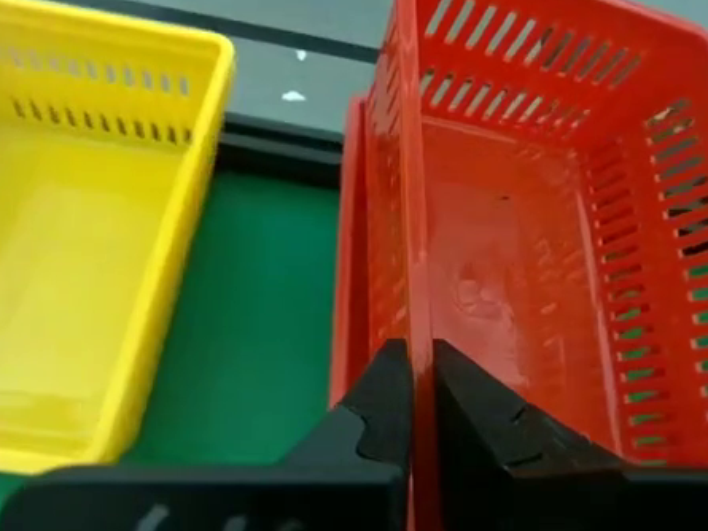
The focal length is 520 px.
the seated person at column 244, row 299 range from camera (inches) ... Not visible.
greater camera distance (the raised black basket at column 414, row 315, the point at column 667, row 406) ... Not found.
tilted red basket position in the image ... column 570, row 255
